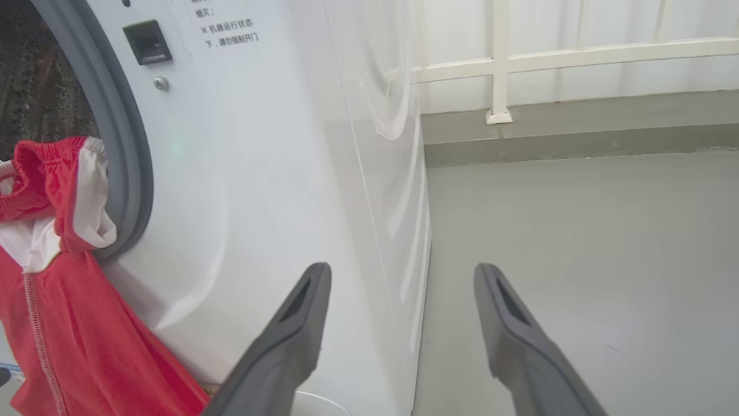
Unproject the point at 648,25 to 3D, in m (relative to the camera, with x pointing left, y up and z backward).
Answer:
(-0.706, 0.465, -0.902)

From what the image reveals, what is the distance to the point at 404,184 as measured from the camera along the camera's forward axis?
0.455m

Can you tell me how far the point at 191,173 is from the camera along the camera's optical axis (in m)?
0.264

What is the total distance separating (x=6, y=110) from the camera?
500mm

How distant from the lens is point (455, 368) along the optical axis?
49.9cm

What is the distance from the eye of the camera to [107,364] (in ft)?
1.068

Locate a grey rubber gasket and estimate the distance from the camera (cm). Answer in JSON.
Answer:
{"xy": [111, 120], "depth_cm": 24.9}

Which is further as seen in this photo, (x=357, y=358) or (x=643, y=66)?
(x=643, y=66)

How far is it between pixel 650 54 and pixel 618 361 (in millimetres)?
836

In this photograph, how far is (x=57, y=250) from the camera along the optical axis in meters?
0.303

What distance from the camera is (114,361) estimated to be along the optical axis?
0.327 metres

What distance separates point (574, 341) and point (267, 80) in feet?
1.742

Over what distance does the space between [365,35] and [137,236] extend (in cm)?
25.4

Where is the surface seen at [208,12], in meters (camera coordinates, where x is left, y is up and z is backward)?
(0.078, 0.094, -0.187)

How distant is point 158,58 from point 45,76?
51.7 cm

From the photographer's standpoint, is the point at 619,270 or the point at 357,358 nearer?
the point at 357,358

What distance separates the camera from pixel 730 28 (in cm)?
85.7
